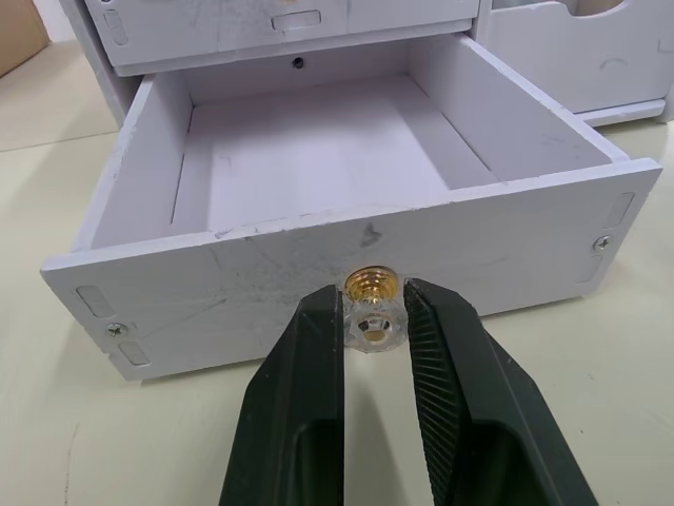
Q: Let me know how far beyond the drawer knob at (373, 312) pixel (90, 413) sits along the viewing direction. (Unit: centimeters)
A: 2.1
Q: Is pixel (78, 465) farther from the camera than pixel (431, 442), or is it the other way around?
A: pixel (78, 465)
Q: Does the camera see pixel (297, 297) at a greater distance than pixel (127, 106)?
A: no
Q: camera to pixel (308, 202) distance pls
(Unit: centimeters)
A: 17.1
